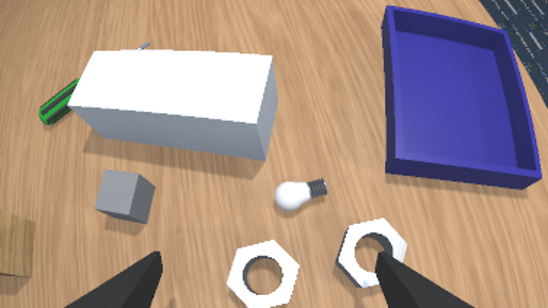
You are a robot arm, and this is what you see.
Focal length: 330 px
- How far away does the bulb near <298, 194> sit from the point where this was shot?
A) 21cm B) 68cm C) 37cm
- A
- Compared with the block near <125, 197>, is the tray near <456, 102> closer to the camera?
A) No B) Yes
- A
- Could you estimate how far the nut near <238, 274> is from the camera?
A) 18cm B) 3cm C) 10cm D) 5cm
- A
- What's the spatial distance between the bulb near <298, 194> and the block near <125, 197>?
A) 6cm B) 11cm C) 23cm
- B
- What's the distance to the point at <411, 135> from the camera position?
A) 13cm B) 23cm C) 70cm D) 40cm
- B
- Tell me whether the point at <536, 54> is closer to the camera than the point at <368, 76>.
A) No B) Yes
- A
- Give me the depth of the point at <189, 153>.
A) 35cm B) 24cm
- B
